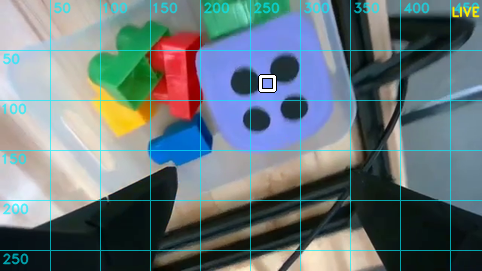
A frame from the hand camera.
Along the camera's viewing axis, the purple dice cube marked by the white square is 149 millimeters out.
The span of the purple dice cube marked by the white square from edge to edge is 76 millimeters.
